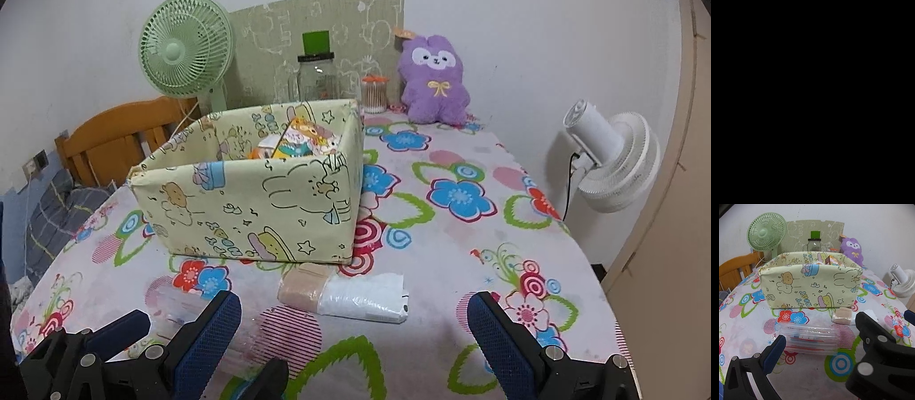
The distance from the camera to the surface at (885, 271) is 63.3 cm.
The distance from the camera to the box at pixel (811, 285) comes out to 16.4 cm.
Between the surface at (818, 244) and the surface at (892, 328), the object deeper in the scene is the surface at (818, 244).
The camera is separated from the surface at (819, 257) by 26.4 cm.
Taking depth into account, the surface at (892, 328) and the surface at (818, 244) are 48.7 cm apart.
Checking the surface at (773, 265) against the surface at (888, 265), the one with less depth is the surface at (773, 265).
